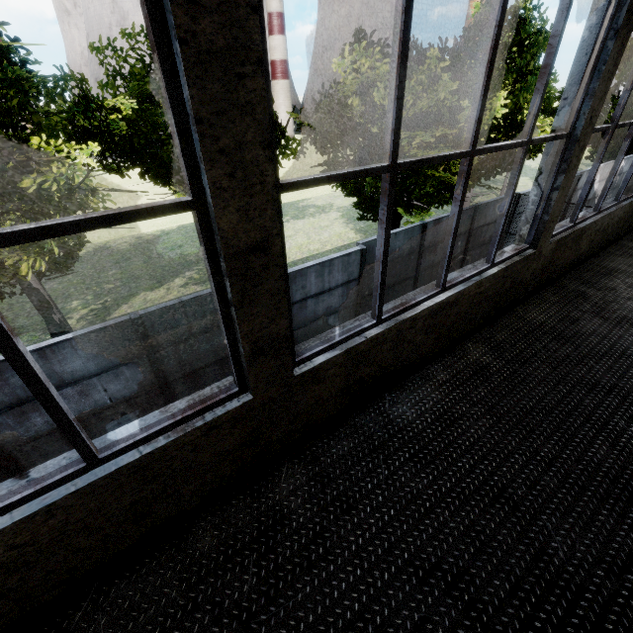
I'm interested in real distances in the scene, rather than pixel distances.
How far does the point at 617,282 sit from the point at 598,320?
1.51 m

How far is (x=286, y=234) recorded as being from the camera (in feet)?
67.6

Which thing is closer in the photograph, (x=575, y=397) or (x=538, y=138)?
(x=538, y=138)

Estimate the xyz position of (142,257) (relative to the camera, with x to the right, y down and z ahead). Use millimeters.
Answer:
(-10000, -3390, 18234)

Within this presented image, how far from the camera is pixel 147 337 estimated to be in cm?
645

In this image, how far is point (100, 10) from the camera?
48.7 metres

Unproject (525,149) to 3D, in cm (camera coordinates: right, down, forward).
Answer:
(200, -160, 303)

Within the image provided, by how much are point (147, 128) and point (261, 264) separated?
409 inches

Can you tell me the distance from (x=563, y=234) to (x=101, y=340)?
794 centimetres

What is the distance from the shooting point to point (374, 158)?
1095 centimetres

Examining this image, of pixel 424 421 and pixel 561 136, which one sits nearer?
pixel 424 421

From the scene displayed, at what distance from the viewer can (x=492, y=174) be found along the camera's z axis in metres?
10.8

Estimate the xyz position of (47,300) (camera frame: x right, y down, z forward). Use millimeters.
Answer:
(-9088, -552, 10711)

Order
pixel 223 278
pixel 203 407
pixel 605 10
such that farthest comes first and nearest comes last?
pixel 605 10 → pixel 203 407 → pixel 223 278

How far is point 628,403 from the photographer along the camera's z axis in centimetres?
320

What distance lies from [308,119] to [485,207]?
8073 mm

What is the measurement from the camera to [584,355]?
379 centimetres

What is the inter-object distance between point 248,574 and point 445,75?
1194 cm

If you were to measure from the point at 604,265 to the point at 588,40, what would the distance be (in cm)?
407

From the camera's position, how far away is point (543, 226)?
3.98 m

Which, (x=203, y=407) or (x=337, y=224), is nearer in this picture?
(x=203, y=407)

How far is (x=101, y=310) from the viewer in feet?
44.6

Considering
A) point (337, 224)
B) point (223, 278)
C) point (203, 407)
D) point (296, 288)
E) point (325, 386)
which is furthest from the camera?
point (337, 224)
